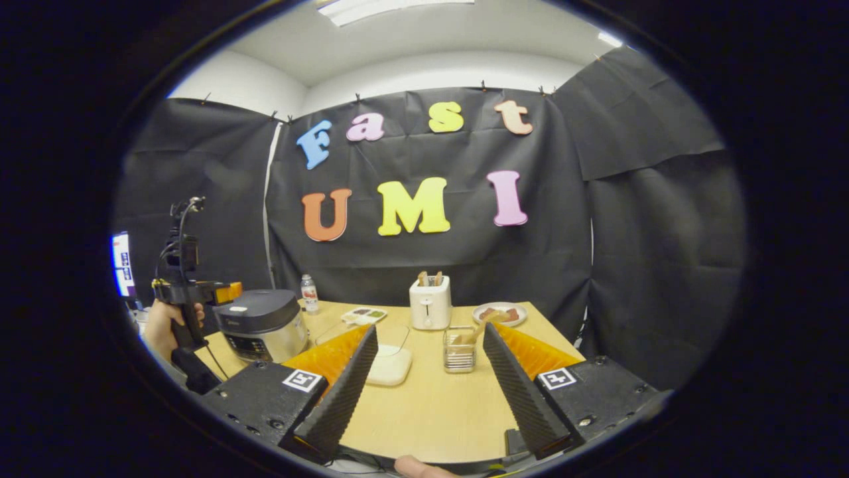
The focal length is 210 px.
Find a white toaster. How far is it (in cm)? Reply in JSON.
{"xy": [428, 296], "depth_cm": 65.3}
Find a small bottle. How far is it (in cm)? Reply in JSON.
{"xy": [308, 286], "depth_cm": 78.5}
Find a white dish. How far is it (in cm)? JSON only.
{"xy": [493, 304], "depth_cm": 80.6}
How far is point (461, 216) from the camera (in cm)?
98.5
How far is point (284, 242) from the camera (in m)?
1.08
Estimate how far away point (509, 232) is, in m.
0.94
